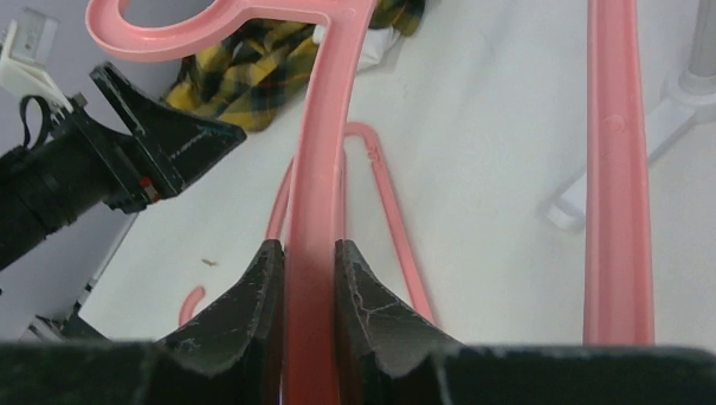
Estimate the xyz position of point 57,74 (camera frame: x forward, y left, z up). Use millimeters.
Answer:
(673, 419, 179)

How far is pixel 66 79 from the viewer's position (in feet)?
2.248

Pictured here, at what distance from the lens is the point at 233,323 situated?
8.4 centimetres

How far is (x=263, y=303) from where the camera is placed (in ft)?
0.310

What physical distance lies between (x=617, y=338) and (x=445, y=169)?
446 mm

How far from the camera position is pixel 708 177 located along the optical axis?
47.3 centimetres

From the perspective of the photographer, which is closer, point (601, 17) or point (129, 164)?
point (601, 17)

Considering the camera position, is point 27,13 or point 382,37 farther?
point 382,37

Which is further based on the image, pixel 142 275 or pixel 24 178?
pixel 142 275

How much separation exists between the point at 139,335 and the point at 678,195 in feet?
2.028

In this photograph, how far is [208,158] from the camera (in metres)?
0.371

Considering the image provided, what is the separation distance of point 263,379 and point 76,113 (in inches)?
12.73

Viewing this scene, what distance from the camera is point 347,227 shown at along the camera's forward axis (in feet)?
1.949

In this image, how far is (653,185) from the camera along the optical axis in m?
0.487

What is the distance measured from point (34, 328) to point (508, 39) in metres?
0.779

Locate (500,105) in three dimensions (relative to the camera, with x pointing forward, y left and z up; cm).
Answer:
(59.0, -15.9, 10.9)

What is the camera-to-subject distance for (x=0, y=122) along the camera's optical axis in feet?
2.069

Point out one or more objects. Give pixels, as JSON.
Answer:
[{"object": "thin pink plastic hanger", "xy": [323, 107]}]
